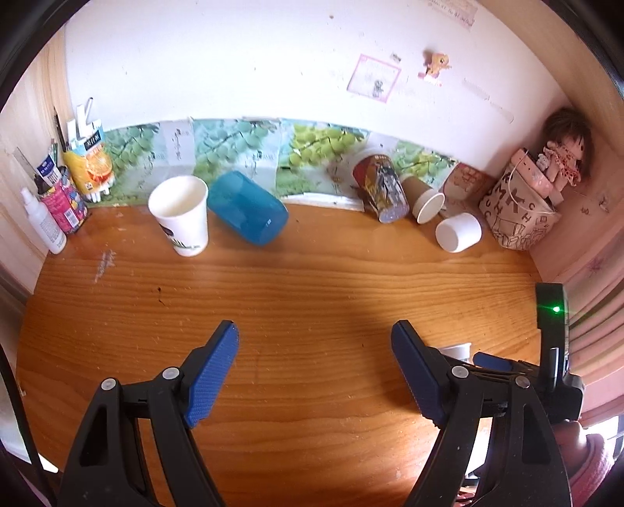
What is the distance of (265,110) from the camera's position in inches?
12.59

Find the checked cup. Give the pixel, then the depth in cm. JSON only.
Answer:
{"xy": [458, 349], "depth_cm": 20.6}

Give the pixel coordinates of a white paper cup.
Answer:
[181,215]

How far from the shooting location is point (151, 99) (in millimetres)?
253

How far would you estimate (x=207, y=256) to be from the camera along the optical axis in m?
0.29

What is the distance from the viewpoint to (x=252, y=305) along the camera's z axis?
0.864 feet

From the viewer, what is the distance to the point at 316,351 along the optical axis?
9.83 inches

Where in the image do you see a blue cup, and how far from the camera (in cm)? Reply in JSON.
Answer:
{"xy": [248, 218], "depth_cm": 27.9}

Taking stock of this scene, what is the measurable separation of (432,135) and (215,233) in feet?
1.36

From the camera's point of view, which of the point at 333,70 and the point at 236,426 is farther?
the point at 333,70

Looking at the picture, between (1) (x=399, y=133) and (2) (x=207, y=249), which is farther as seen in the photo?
(1) (x=399, y=133)

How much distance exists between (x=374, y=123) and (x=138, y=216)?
41.5 centimetres

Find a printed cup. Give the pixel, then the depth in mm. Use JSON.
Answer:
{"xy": [380, 189], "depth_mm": 354}

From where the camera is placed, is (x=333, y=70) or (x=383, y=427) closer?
(x=383, y=427)

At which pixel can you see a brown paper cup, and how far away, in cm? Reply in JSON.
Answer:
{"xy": [423, 199], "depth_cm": 36.6}

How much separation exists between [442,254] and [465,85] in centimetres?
31.9

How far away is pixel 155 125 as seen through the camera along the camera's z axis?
0.29 meters

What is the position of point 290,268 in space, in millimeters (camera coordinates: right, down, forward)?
(-28, 11, 301)

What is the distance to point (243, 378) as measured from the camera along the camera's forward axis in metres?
0.22

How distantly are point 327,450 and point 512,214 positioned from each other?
576mm

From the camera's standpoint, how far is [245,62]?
0.25m

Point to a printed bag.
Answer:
(519, 211)

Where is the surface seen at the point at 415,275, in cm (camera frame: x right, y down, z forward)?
(15.6, 2.3, 33.8)
